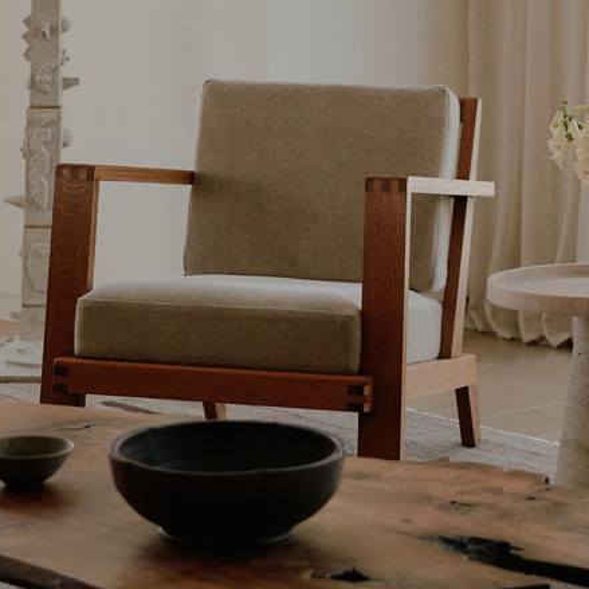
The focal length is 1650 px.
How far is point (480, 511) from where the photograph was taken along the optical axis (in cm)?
164

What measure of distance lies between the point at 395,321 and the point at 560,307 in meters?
0.33

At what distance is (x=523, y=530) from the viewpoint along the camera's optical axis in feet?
5.11

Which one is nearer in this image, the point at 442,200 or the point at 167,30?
the point at 442,200

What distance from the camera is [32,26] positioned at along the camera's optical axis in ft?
15.0

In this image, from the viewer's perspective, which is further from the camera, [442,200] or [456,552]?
[442,200]

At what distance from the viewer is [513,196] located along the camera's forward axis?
511cm

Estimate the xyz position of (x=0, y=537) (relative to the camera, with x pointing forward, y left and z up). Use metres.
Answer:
(1.58, 0.28, -0.23)

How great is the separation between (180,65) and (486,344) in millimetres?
1259

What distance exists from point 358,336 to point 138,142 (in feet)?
7.06

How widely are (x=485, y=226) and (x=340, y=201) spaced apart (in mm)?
1810

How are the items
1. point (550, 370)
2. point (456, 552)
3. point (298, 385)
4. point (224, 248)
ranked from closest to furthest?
point (456, 552)
point (298, 385)
point (224, 248)
point (550, 370)

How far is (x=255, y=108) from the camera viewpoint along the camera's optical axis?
3568 millimetres

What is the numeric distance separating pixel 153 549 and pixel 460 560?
11.2 inches

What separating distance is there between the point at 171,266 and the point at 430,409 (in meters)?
1.10

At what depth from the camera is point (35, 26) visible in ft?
15.0

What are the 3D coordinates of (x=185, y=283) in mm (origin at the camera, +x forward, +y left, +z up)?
(3142, 204, 21)

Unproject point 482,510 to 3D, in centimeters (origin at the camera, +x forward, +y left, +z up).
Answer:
(164, -19, -22)

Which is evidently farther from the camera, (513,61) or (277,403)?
(513,61)

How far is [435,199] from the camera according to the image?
3.39 meters

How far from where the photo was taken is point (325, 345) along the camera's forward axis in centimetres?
295

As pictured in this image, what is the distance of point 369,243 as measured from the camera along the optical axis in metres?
3.01

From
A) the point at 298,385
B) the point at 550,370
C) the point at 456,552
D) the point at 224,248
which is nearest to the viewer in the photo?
the point at 456,552
